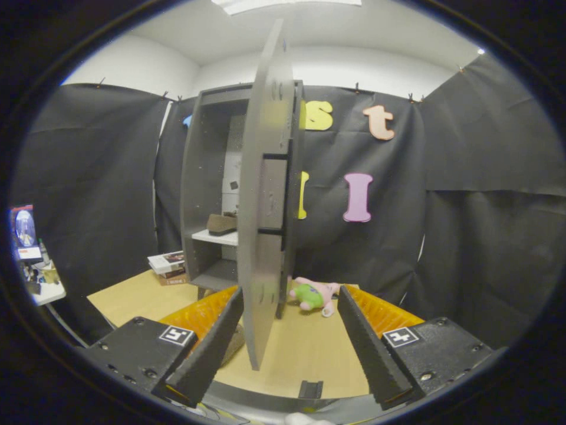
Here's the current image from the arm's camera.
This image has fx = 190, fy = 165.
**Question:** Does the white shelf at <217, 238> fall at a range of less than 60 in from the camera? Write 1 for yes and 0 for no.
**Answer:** 1

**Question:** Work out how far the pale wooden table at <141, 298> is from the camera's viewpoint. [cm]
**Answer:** Its depth is about 58.0 cm.

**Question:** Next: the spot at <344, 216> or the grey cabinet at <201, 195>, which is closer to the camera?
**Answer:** The nearer one is the grey cabinet at <201, 195>.

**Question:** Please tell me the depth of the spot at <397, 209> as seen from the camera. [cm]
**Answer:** Roughly 96.5 cm from the viewpoint.

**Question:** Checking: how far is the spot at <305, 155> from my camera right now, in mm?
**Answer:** I'd say 1032 mm.

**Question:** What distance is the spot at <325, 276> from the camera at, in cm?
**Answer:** About 108.5 cm.

